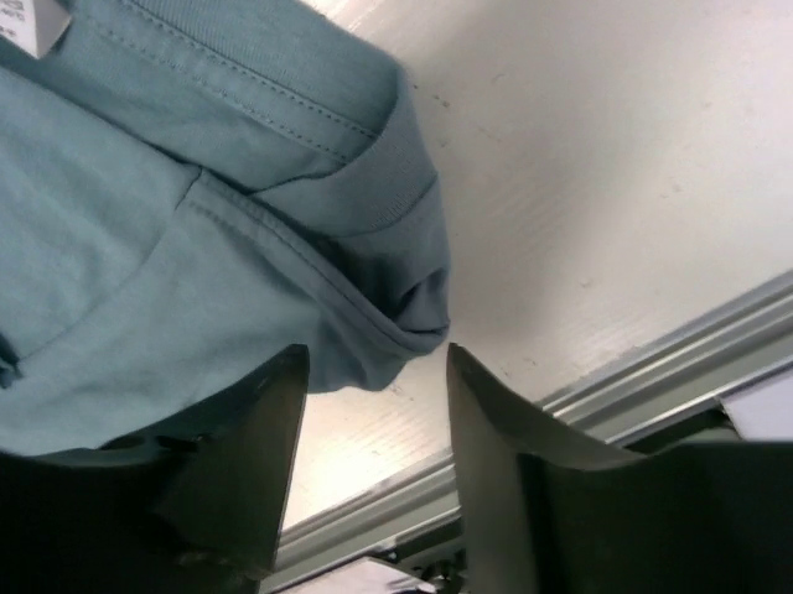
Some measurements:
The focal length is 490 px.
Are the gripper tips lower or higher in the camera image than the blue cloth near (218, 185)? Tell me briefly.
In the camera image, the gripper tips appear lower than the blue cloth near (218, 185).

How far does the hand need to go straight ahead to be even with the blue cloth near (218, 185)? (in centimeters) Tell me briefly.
2.7cm more.

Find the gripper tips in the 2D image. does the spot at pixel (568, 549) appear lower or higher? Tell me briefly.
In the 2D image, the spot at pixel (568, 549) appears lower than the gripper tips.

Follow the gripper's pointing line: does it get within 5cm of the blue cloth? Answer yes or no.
No

